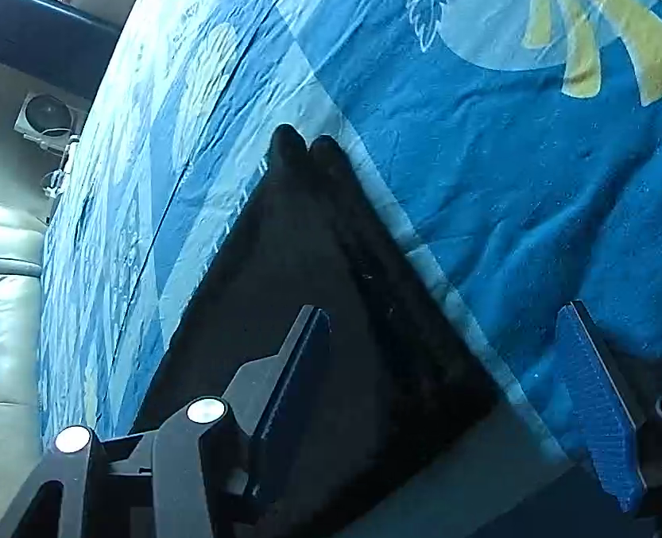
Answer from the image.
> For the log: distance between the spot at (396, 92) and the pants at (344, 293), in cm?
8.3 centimetres
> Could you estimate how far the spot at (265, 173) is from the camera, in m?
0.248 metres
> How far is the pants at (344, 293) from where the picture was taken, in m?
0.191 metres
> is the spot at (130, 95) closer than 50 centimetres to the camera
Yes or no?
no
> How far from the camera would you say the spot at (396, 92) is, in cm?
18.7 centimetres
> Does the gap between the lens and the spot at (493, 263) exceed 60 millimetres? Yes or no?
yes
